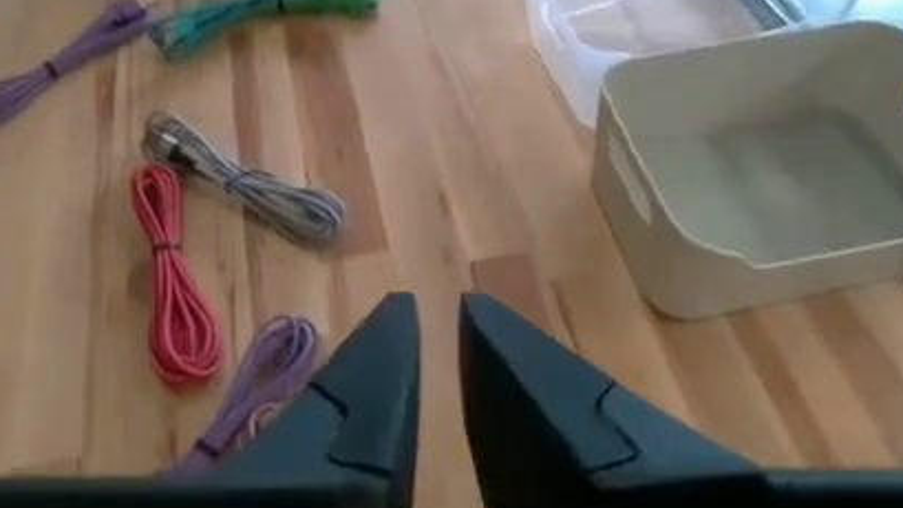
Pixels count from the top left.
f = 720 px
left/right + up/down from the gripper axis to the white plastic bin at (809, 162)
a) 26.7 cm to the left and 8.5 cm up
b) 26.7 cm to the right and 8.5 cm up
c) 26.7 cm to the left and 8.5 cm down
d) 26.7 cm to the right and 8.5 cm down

d

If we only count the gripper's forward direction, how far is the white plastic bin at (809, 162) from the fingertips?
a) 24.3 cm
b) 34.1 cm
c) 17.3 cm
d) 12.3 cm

b

